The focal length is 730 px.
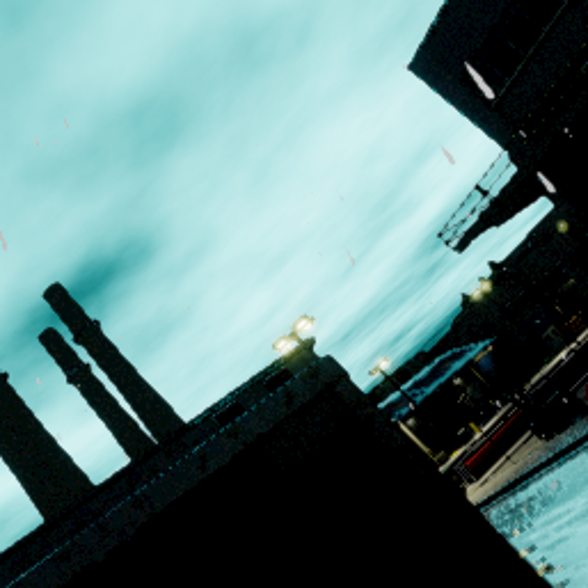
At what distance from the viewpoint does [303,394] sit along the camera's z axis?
122 inches

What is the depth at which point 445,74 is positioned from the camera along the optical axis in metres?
33.3

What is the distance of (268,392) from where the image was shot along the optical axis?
3.10 metres

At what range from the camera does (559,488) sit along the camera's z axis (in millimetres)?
19722

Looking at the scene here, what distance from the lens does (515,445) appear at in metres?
33.9

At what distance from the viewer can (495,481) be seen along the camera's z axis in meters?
28.1

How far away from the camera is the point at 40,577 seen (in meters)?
2.31

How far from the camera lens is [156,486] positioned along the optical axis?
2.64 meters
